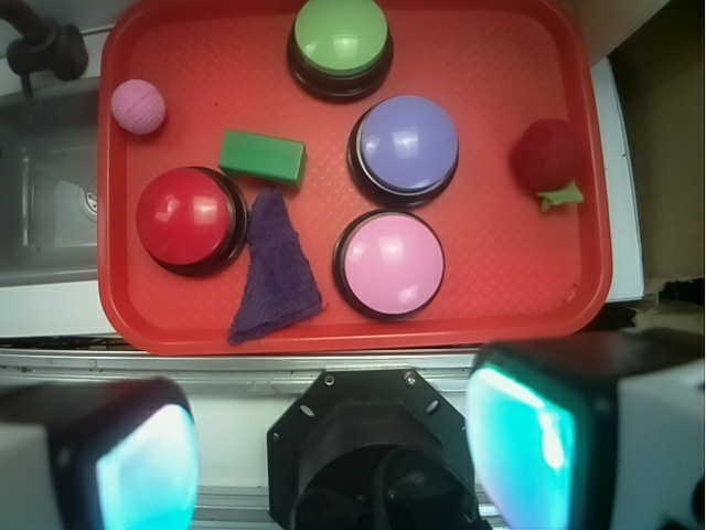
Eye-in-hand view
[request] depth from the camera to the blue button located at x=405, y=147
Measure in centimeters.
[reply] The blue button located at x=405, y=147 sits about 26.3 cm away.
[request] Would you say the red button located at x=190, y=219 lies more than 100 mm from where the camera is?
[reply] yes
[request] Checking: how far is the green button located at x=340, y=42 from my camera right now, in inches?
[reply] It's roughly 10.4 in from the lens.
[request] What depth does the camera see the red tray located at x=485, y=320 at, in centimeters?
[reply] About 28.6 cm from the camera.
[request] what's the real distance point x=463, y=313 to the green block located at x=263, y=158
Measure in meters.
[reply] Somewhere around 0.195 m.
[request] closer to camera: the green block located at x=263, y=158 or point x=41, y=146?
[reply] Pretty sure it's the green block located at x=263, y=158.
